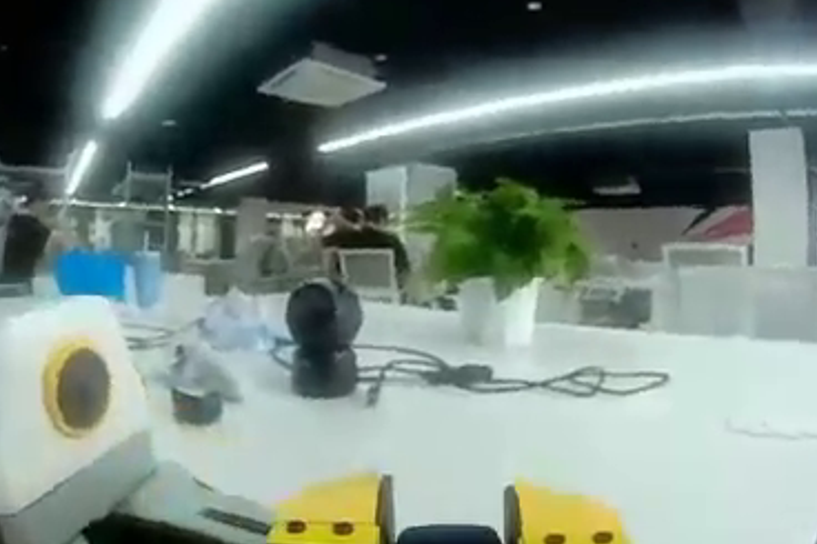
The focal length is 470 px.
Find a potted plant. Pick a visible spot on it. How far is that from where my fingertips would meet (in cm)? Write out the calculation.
Where the fingertips would meet: at (507, 448), depth ≈ 12.8 cm
Potted plant: at (505, 240), depth ≈ 85.7 cm
Forward = object depth - fingertip depth = 85.7 - 12.8 = 72.9 cm
Right of the fingertips ≈ 5.6 cm
Down from the fingertips ≈ -8.2 cm
Straight-line distance = sqrt(forward^2 + right^2 + down^2) = sqrt(72.9^2 + 5.6^2 + (-8.2)^2) = 73.6 cm
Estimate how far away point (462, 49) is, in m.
3.701
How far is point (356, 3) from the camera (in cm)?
302.5
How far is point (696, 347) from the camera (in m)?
0.902
